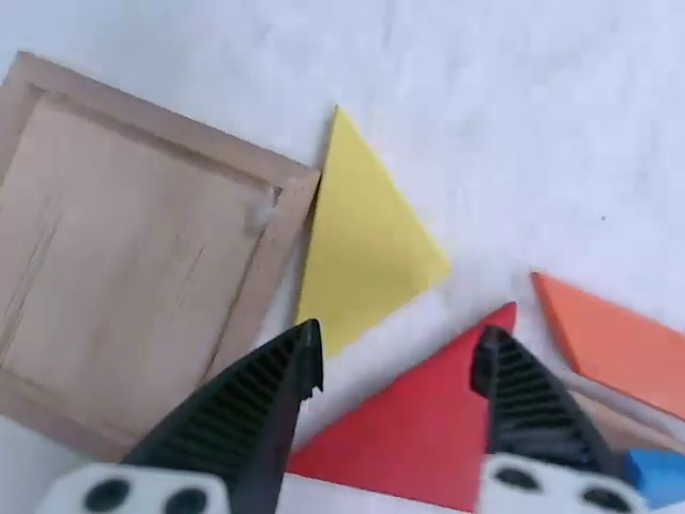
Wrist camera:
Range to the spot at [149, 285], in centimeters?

About 17.0 centimeters

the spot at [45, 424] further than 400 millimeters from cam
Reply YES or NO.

NO

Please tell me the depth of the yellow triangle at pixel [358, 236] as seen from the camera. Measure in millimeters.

About 162 millimeters

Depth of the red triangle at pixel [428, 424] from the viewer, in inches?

About 6.1 inches

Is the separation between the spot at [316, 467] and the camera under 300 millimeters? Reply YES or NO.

YES

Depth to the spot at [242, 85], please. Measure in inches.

About 6.6 inches

